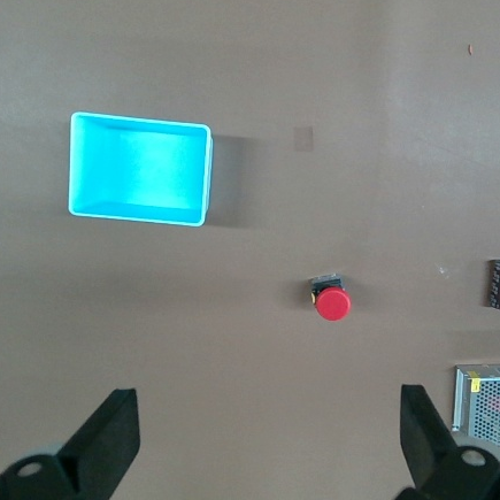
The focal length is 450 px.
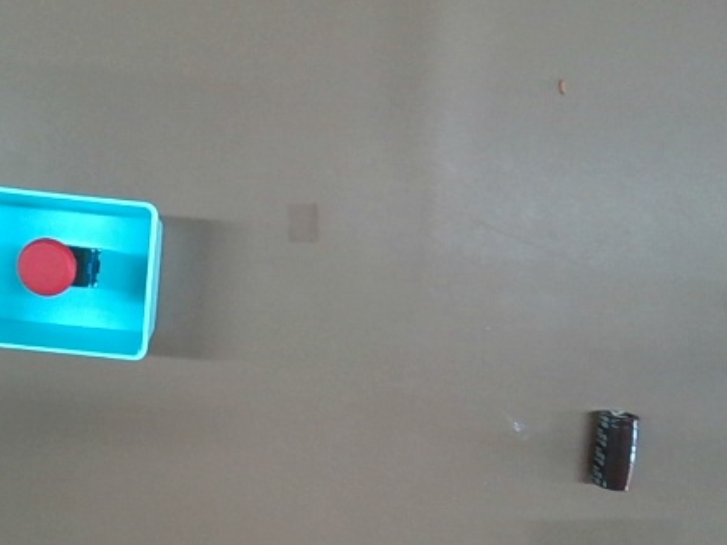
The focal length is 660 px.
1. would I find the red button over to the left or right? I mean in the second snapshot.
left
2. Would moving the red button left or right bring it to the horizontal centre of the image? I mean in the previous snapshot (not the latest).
left
